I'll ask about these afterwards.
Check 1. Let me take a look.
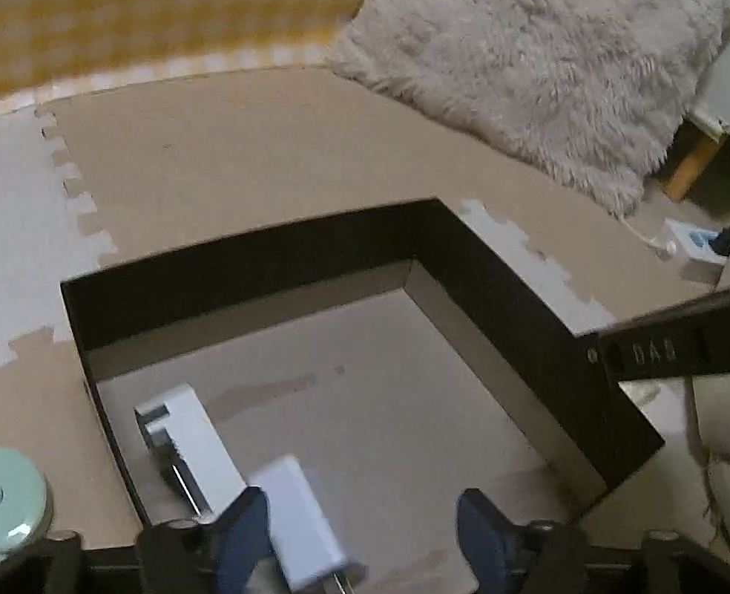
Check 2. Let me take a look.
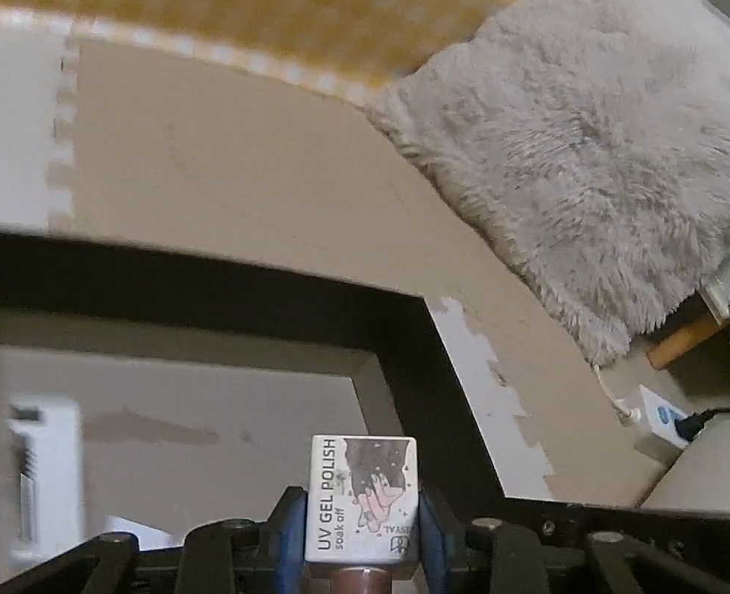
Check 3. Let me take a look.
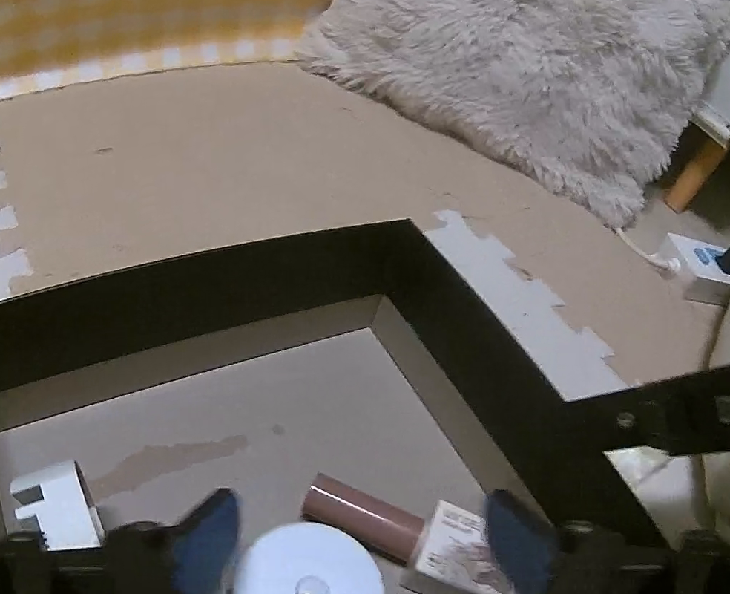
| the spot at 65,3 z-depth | 353 millimeters |
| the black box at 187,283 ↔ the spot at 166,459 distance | 69 millimeters |
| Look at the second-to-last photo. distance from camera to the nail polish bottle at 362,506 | 132 millimeters |
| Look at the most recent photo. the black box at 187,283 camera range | 197 millimeters |
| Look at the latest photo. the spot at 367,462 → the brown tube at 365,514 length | 37 millimeters |
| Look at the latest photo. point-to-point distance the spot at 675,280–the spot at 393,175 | 252 millimeters |
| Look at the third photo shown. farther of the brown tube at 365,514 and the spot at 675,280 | the spot at 675,280 |
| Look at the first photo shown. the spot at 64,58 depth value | 414 millimeters |
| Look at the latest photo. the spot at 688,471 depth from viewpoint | 266 millimeters |
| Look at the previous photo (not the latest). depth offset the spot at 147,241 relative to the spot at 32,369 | 91 millimeters |
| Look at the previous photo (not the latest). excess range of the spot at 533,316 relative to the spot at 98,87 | 113 millimeters |
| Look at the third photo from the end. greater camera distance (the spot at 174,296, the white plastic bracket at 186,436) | the spot at 174,296 |
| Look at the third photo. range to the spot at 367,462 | 222 millimeters |
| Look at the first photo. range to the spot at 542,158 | 509 millimeters |
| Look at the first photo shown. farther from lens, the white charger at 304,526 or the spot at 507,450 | the spot at 507,450 |
